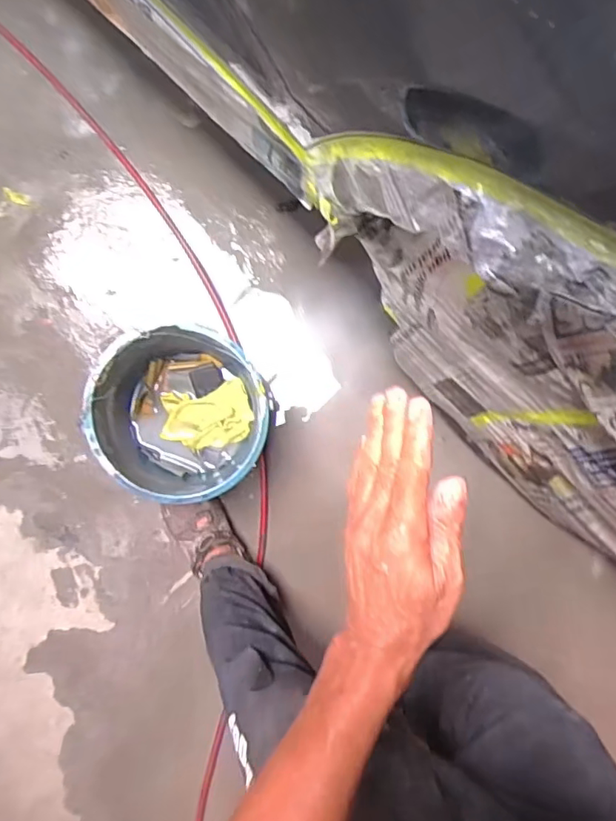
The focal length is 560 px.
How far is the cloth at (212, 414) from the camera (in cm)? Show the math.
Edges: (165, 414), (254, 414)
Real span ≈ 15.9 cm
Span in the image = 254 - 165 = 89 px
Distance from the camera = focal length * real span / span in the image = 560 * 15.9 / 89 = 100.0 cm
